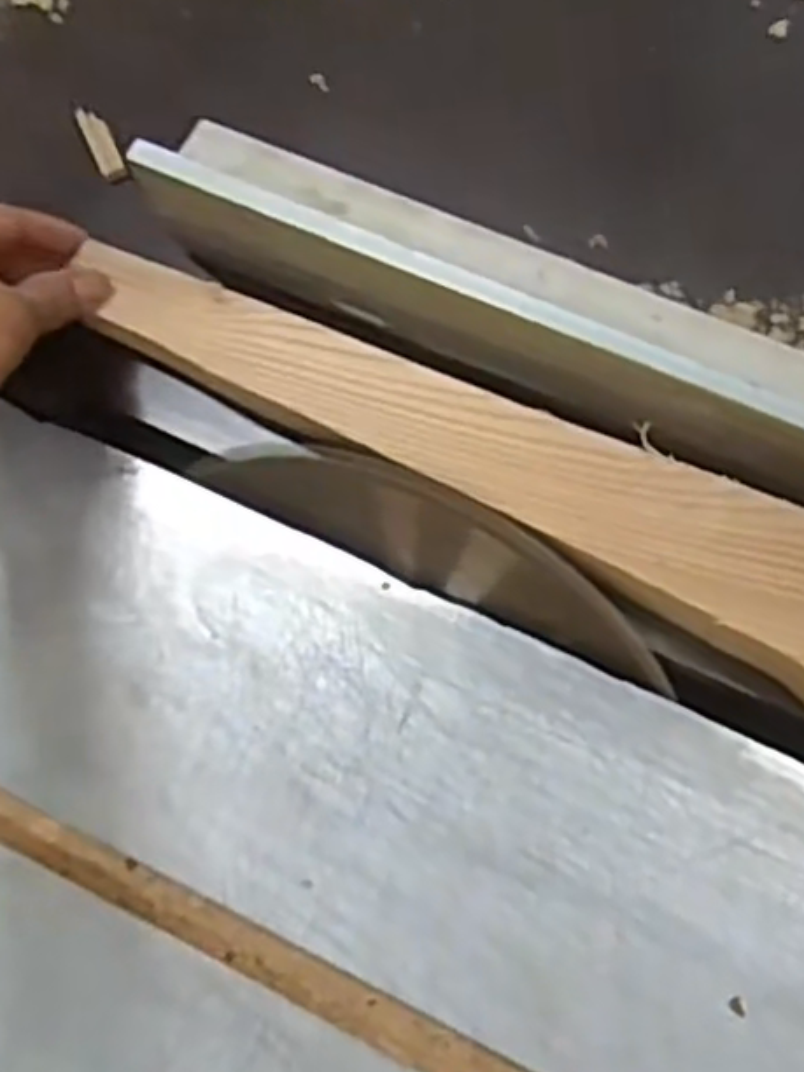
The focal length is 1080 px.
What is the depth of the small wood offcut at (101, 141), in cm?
57.6
